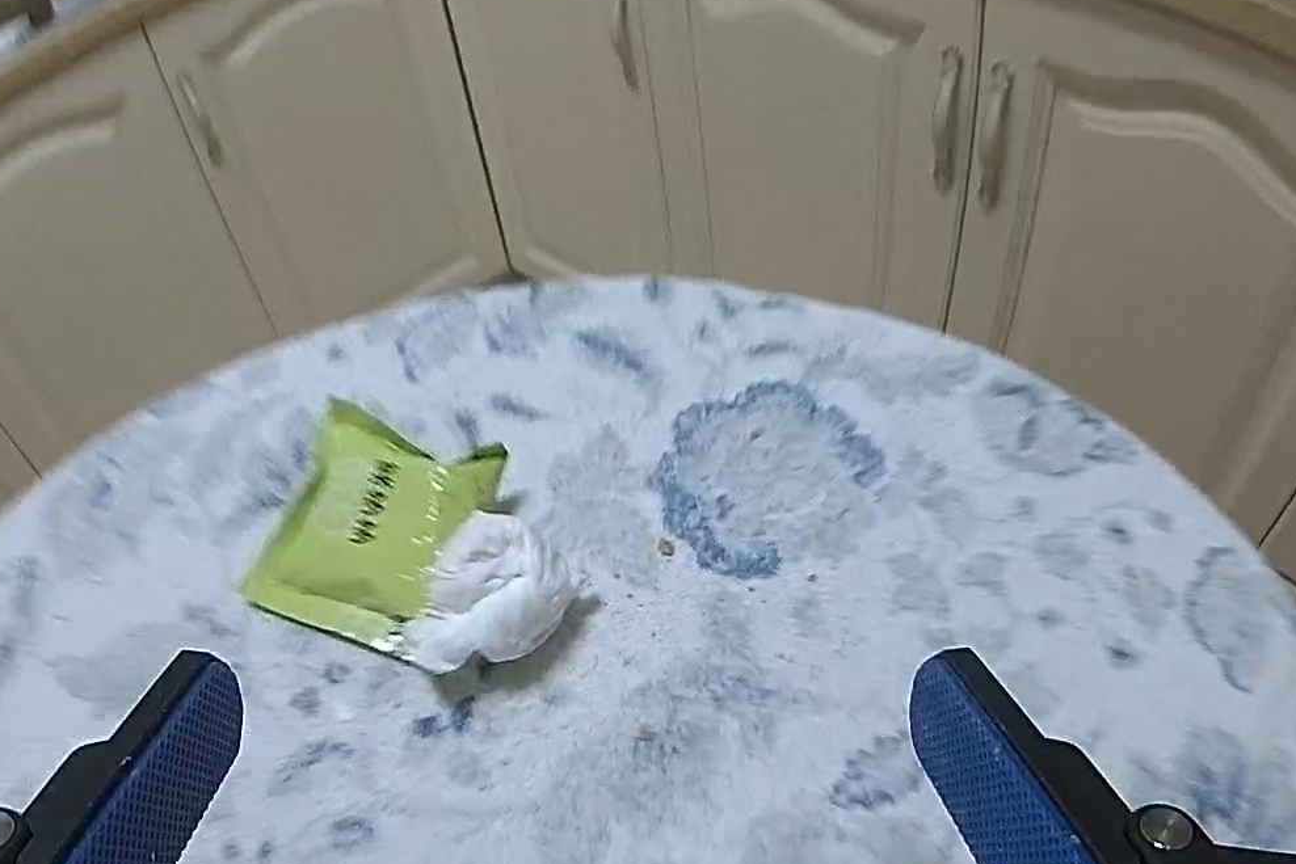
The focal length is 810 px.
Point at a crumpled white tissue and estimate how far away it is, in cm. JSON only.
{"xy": [504, 605], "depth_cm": 21.1}
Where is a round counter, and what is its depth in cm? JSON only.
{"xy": [1048, 480], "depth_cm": 23.7}
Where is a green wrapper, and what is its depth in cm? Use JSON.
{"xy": [366, 539], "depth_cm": 24.8}
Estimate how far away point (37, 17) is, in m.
1.045
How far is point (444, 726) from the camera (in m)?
0.217
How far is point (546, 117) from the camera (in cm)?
111.1
